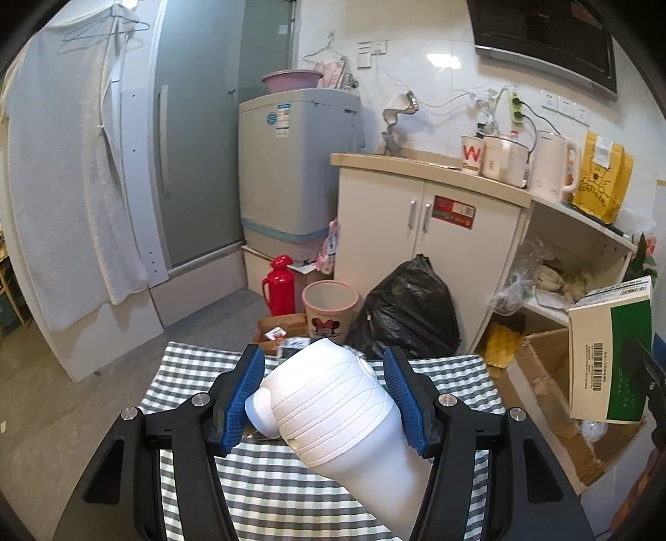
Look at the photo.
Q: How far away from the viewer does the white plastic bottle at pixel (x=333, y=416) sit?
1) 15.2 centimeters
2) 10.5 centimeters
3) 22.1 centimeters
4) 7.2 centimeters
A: 4
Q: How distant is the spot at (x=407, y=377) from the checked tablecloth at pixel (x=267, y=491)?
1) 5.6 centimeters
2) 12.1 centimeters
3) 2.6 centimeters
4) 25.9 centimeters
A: 4
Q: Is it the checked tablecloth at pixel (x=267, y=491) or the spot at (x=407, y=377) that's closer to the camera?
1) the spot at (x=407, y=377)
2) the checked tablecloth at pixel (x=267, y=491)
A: 1
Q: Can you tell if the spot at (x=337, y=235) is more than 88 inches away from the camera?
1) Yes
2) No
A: 2
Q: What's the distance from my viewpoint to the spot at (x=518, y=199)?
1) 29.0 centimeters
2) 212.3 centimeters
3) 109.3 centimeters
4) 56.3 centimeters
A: 4
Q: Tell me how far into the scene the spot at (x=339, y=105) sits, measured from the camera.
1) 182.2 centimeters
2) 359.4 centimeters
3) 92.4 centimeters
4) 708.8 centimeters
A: 3
